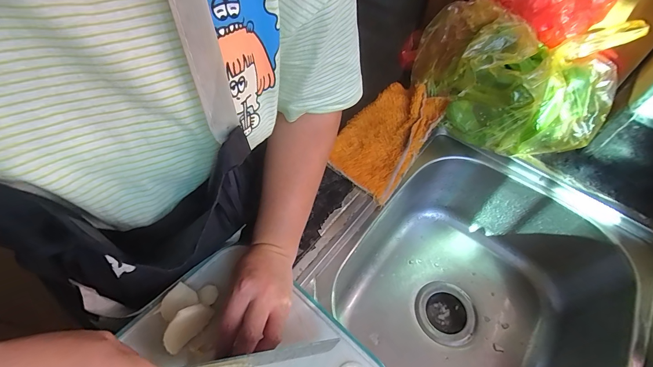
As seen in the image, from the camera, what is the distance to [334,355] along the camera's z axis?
36.0cm

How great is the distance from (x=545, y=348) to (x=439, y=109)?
1.458 ft

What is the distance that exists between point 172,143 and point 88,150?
4.5 cm

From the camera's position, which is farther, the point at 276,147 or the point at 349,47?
the point at 276,147

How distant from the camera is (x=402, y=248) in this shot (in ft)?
2.160

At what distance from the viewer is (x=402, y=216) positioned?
67.3 centimetres

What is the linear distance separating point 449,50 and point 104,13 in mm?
535

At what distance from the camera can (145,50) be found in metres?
0.180

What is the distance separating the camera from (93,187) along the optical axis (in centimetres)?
19.9

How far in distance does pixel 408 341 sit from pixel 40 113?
22.96 inches

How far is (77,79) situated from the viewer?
17.3cm

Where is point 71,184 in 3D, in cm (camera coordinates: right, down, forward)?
(-14.9, 0.1, 19.0)

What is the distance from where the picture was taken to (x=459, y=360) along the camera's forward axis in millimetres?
549

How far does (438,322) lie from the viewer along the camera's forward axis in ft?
2.041

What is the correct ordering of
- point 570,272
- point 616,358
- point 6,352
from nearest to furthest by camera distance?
point 6,352 → point 616,358 → point 570,272

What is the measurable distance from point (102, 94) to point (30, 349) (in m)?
0.178

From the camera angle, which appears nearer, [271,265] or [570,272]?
[271,265]

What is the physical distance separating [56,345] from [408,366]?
0.494m

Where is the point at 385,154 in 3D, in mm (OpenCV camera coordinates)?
(98, -48, 532)

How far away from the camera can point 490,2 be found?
540mm

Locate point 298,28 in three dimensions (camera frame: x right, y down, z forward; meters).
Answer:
(-0.023, -0.128, 0.267)

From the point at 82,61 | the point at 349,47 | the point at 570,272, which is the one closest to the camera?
the point at 82,61

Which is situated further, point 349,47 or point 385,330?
point 385,330
